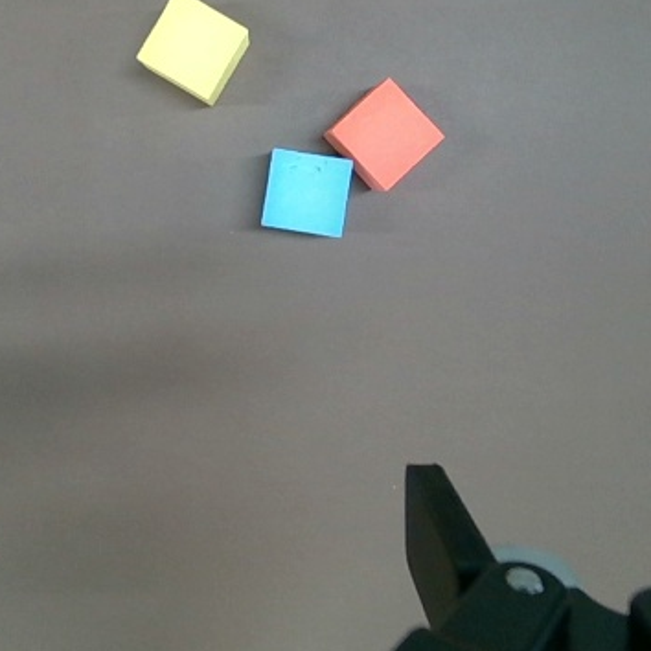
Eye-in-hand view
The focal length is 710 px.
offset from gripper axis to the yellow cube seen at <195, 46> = 0.02 metres to the left; 0.14 metres up
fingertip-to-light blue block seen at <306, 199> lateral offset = 0.06 metres to the right
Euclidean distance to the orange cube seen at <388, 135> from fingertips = 0.40 metres
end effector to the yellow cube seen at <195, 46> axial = 0.38 metres
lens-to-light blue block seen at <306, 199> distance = 0.53 metres
